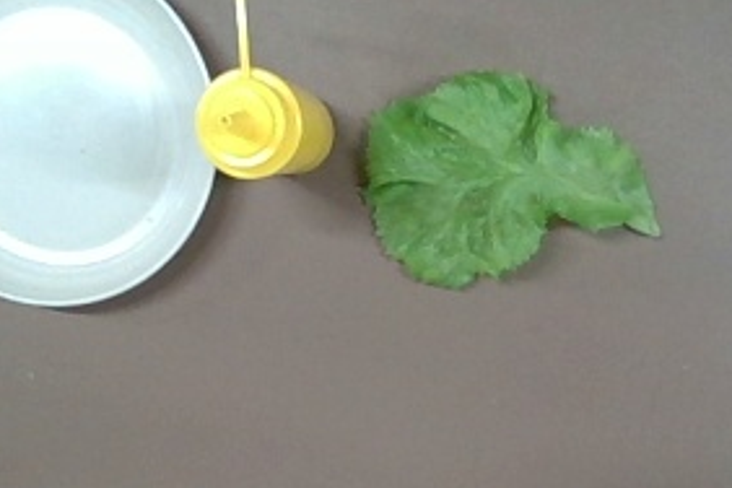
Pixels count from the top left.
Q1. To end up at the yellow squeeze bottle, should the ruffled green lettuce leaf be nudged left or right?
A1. Left.

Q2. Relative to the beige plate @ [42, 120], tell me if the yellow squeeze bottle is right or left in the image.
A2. Right.

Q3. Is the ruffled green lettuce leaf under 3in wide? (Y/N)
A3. N.

